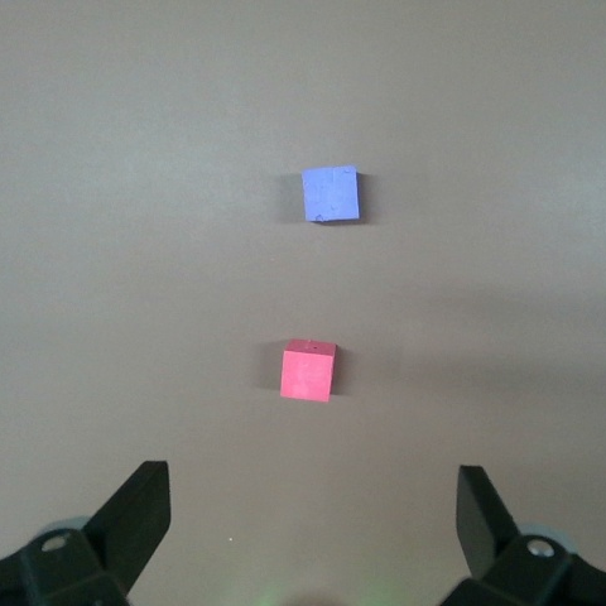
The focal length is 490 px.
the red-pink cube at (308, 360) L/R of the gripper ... left
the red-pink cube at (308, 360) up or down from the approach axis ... down
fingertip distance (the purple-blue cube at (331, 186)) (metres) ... 0.437
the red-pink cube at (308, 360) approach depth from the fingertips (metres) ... 0.424
